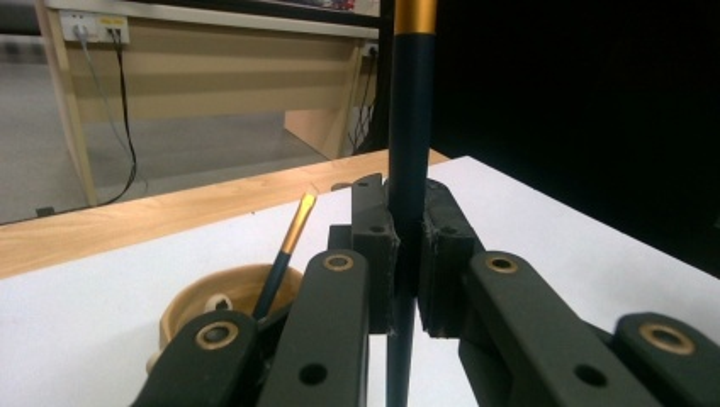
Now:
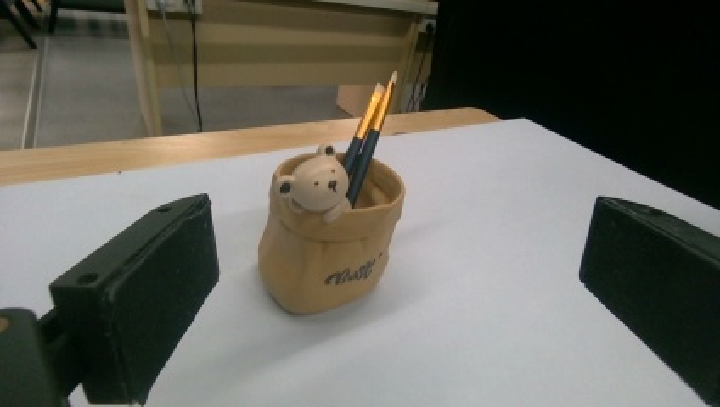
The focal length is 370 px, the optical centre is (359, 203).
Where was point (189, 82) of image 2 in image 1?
[118, 115]
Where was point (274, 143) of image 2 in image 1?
[198, 211]
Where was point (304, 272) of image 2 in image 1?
out of view
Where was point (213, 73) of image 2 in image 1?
[145, 105]
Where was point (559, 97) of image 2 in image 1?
[500, 120]
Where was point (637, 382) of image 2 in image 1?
out of view
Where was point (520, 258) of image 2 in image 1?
hidden
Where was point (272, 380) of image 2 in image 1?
out of view
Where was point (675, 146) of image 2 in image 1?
[607, 167]
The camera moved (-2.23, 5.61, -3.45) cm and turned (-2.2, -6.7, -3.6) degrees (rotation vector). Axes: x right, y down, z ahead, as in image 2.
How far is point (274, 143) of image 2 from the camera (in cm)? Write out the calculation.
In image 1: (198, 211)
Lens distortion: small
With the camera's turn undone = (198, 211) rotated by (2.2, 6.7, 3.6) degrees = (247, 188)
Parallax in y = 188 - 143 = 45 px
Pixels from centre = 188 - 203 = -15 px
Depth = (focal length · move down - pixels from centre · move ahead) / parallax = (370 · 5.61 - (-15) · (-3.45)) / 45 = (2075.7 - 51.75) / 45 = 2023.95 / 45 = 45.0 cm
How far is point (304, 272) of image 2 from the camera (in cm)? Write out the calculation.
In image 1: out of view, so can't triangulate
Depth ≈ 20.1 cm
